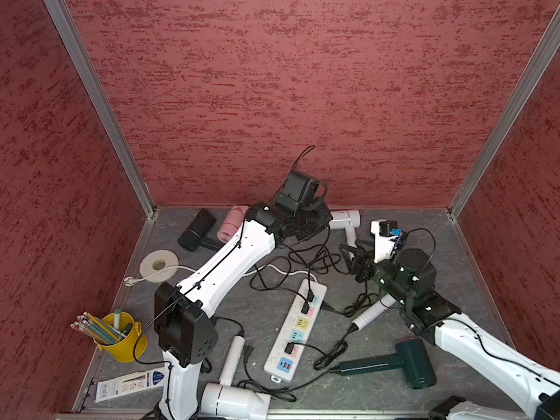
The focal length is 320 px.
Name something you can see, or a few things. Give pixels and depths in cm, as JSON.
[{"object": "dark green hair dryer front", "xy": [411, 353], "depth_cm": 83.5}, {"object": "white tape roll", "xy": [153, 260], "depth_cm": 107.2}, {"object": "black hair dryer", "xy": [191, 237], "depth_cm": 107.4}]
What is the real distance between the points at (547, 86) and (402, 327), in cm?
75.2
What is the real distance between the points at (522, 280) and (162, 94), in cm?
116.6
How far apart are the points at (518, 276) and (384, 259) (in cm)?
52.1
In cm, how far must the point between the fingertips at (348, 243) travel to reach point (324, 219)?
10.4
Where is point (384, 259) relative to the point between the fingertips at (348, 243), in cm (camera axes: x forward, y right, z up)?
-8.9, 6.3, -3.3
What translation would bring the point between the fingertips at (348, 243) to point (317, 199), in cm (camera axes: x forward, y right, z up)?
-5.4, -8.2, 10.1
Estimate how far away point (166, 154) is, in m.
1.081
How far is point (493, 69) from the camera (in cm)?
86.8
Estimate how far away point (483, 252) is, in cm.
110.6
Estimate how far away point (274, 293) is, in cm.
100.1
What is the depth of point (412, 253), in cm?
61.7
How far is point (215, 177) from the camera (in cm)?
115.3
